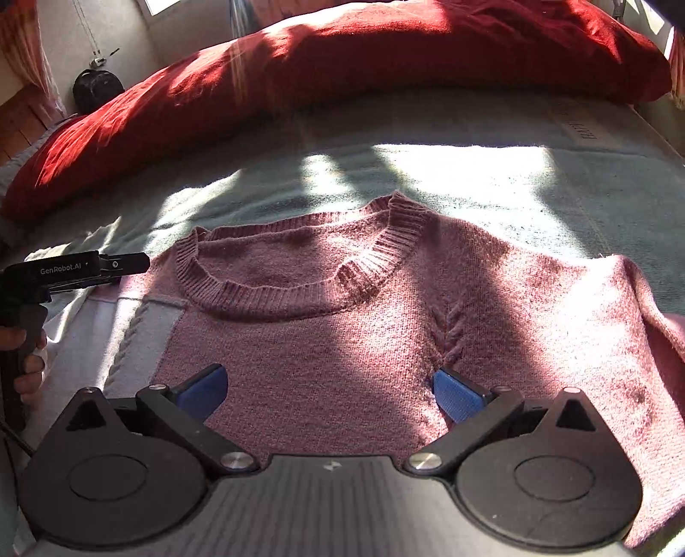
Could you estimate how far the sweater near <342, 325> is from the camera? Tell me briefly.
=> Approximately 17.3 centimetres.
Tell me the distance between the camera and the bed near <513, 180>. Tell me briefly.
=> Estimated at 22.8 centimetres.
depth from camera for point <320, 139>
Answer in a sentence.
=> Point <320, 139> sits about 34.2 centimetres away.
